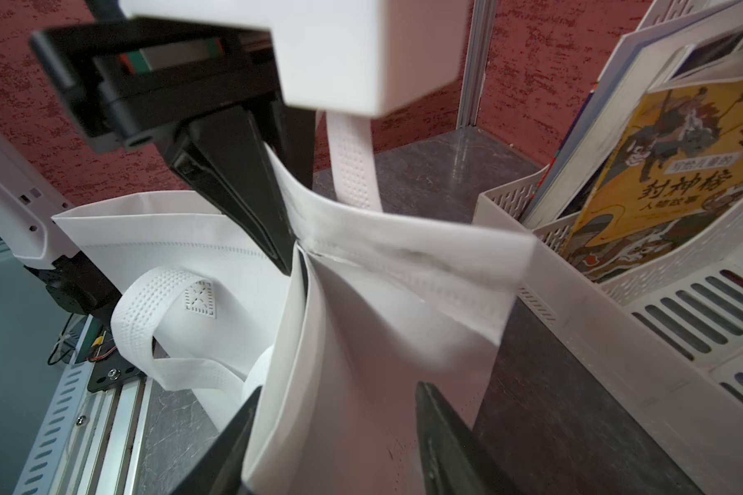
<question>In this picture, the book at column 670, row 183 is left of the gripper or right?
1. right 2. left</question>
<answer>1</answer>
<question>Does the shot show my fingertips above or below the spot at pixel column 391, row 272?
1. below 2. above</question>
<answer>1</answer>
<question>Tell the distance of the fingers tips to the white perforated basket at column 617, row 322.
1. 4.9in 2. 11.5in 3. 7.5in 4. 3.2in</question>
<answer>2</answer>
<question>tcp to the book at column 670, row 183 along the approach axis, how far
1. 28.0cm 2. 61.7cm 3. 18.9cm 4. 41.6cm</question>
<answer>3</answer>
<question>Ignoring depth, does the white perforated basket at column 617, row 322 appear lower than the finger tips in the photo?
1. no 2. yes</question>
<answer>1</answer>
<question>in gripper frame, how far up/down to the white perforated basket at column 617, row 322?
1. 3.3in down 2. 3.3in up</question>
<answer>1</answer>
